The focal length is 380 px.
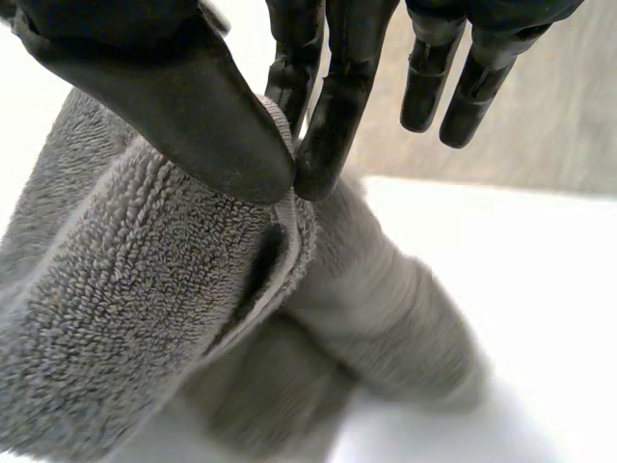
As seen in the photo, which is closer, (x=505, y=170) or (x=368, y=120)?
(x=505, y=170)

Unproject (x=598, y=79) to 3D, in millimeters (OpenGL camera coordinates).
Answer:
(419, 213, -537)

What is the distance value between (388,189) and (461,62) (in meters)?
0.255

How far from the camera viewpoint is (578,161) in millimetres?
579

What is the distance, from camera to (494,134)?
65.8 cm

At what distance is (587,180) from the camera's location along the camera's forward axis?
578 mm

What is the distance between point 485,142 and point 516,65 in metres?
0.130

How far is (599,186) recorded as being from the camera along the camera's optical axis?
0.570 metres

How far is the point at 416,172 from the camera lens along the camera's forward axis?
0.788 metres

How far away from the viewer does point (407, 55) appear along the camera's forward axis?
73.4 centimetres

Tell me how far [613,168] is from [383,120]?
414mm

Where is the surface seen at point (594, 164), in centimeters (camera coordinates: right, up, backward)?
(43.6, 9.6, -56.6)

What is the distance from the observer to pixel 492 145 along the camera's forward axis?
665 mm

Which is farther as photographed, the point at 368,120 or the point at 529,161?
the point at 368,120

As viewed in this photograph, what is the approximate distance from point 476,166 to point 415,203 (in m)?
0.165

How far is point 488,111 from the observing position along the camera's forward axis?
0.655m

